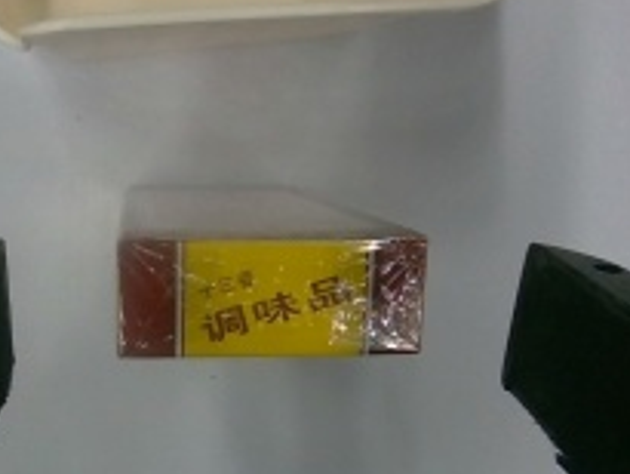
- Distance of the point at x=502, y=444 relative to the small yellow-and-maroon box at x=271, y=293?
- 197 mm
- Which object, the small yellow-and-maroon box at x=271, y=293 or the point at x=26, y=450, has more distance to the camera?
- the point at x=26, y=450
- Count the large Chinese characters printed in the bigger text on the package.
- Three large characters
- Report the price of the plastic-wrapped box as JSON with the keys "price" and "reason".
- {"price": null, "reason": "The price can't be told from this photo."}
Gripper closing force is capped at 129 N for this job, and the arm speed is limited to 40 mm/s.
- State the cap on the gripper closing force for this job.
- The gripper closing force is capped at 129 N.
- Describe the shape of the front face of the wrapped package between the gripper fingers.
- It is a wide rectangle.
